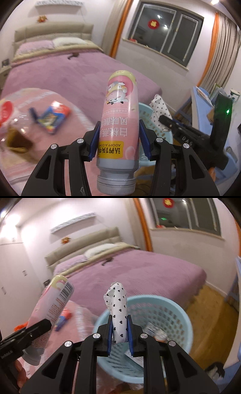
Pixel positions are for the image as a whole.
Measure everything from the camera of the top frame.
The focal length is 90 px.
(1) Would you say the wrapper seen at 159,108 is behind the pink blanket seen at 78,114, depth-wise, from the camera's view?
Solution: no
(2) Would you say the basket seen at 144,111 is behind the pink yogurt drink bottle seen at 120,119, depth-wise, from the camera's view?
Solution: yes
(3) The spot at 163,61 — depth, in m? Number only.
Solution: 1.533
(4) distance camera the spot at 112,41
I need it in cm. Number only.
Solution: 195.0
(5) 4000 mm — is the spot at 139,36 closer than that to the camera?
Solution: yes
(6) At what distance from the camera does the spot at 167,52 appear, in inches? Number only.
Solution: 58.7
